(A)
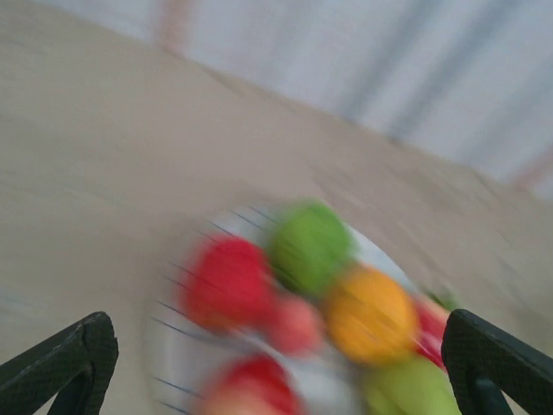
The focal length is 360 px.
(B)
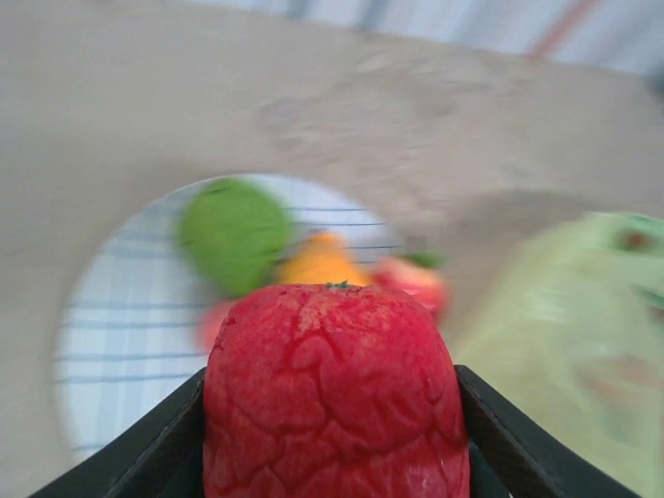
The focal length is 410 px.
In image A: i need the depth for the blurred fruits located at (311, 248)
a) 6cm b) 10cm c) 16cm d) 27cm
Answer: d
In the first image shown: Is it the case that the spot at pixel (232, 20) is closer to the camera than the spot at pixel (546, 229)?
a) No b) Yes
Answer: b
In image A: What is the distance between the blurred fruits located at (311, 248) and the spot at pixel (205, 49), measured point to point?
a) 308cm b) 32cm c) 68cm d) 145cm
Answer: b
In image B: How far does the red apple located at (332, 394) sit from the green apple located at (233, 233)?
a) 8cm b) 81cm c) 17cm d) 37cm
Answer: c
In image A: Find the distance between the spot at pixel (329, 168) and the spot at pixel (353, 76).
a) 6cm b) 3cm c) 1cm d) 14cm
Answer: d
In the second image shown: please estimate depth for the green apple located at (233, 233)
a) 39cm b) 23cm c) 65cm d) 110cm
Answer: b
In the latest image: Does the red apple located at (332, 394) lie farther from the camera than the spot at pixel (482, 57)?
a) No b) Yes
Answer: a
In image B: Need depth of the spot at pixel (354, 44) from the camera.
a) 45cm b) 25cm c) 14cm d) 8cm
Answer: a
